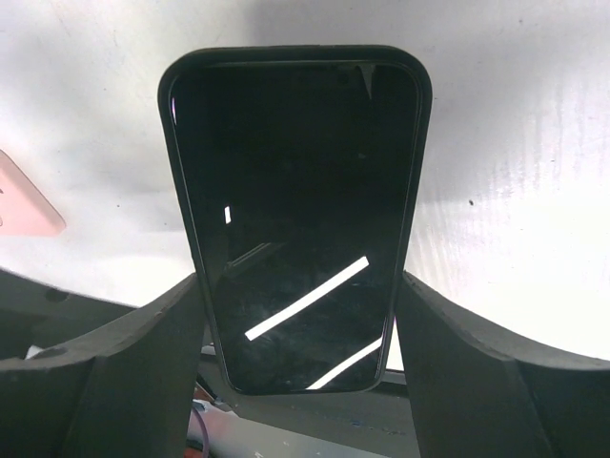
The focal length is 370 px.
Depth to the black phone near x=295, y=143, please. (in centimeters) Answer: approx. 10.5 cm
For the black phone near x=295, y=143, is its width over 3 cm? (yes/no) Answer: yes
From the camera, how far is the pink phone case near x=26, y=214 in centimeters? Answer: approx. 30.5 cm
